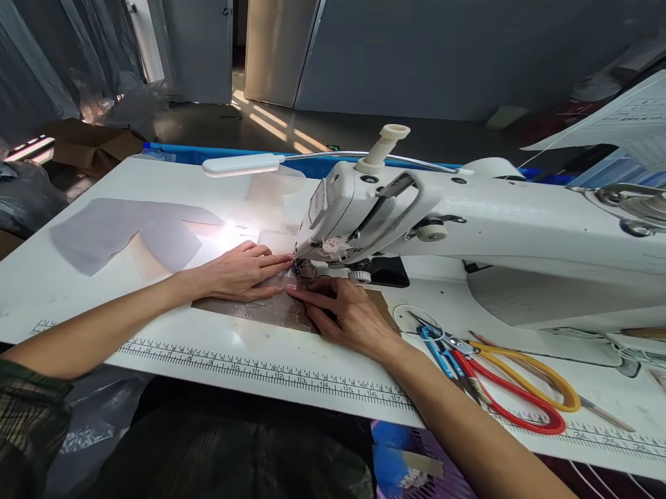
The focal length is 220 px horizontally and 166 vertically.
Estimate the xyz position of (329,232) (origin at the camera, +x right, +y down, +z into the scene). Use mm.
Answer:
(-4, -19, 201)

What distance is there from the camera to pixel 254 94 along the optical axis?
3078mm

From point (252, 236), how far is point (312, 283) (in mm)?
147

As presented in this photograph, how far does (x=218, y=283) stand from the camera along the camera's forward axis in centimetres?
24.7

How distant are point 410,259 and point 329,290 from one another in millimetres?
201

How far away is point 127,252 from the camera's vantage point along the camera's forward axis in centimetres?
25.4

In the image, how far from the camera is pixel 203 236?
0.328 meters

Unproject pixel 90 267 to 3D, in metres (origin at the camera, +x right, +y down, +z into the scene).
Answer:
(-0.349, 0.040, 0.215)

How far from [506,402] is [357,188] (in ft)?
1.217

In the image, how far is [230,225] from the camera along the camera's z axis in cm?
36.6

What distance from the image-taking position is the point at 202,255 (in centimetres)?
30.6

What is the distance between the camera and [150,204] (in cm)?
32.1

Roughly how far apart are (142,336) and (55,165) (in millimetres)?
2210

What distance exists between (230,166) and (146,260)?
0.779ft

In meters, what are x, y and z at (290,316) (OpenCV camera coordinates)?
(-0.056, 0.124, 0.307)

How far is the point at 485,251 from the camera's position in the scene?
0.229 meters

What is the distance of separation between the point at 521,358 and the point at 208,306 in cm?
39.5

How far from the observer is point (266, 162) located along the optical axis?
0.718ft
